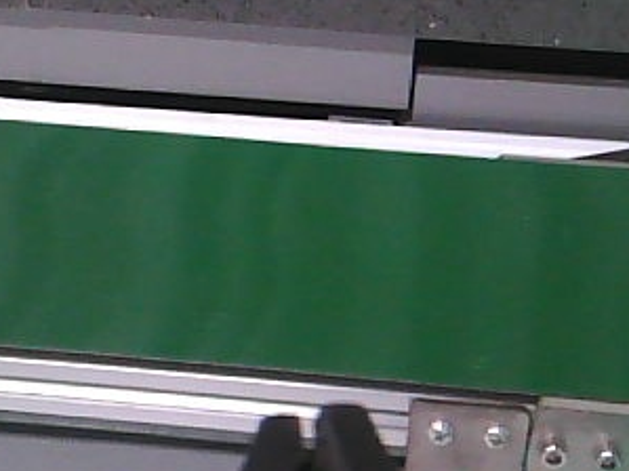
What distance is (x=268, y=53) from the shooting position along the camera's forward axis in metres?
0.599

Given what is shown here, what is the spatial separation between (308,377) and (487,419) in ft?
0.168

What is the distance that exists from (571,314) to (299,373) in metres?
0.091

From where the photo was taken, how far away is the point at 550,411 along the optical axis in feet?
0.943

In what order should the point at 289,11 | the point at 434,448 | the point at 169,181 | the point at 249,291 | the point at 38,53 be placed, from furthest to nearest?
the point at 38,53 > the point at 289,11 > the point at 169,181 > the point at 249,291 > the point at 434,448

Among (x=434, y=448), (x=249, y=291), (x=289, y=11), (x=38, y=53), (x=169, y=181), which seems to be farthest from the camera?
(x=38, y=53)

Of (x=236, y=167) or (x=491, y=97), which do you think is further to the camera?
(x=491, y=97)

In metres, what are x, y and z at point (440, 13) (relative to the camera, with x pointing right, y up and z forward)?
(0.069, 0.122, 0.567)

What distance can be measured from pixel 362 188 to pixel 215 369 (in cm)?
11.9

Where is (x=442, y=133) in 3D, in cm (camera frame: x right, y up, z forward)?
(7.5, 6.0, 60.5)

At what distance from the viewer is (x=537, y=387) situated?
0.962 ft

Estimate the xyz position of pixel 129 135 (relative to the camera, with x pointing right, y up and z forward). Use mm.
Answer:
(-75, 41, 419)

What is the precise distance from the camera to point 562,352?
309 millimetres

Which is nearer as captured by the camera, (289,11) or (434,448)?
(434,448)

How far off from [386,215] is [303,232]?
33 millimetres

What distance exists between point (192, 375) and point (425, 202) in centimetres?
12.8

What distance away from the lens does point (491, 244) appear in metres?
0.362

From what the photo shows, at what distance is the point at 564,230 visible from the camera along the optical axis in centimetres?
37.3

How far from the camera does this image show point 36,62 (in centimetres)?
61.5

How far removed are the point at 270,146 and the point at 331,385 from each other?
0.486ft

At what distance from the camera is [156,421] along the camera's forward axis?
0.995ft

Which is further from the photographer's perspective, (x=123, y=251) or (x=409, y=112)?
(x=409, y=112)

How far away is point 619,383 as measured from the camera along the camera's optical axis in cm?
29.7
